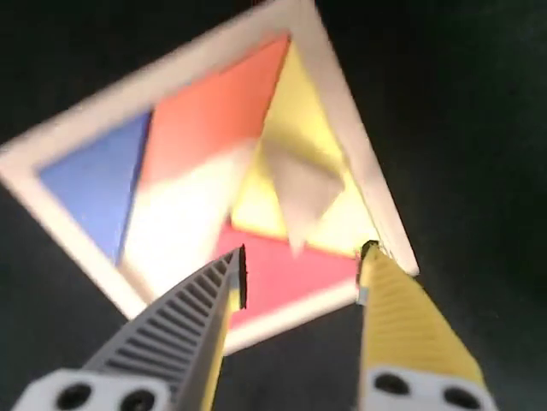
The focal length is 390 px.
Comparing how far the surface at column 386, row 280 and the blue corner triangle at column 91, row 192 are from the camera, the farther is the blue corner triangle at column 91, row 192.
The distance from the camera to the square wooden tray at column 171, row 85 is 0.124 m.
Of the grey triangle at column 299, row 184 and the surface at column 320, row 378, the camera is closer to the grey triangle at column 299, row 184.
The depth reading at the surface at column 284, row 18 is 0.118 m.
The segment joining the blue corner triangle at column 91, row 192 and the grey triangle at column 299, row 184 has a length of 0.074 m.
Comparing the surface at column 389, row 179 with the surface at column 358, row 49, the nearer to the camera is the surface at column 358, row 49.
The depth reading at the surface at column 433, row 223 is 0.157 m.
